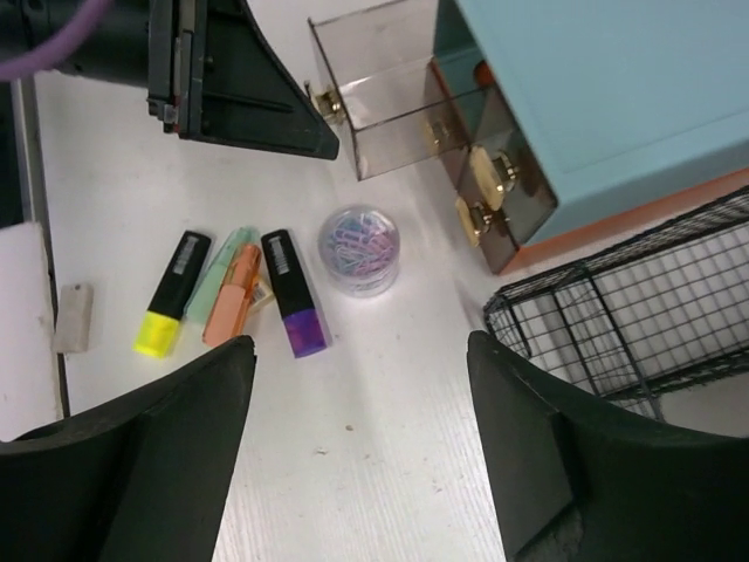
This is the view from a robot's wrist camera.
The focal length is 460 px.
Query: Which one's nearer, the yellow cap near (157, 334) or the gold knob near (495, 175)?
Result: the gold knob
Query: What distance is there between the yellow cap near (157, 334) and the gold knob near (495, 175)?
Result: 27.4 cm
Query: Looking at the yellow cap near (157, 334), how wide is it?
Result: 2.6 cm
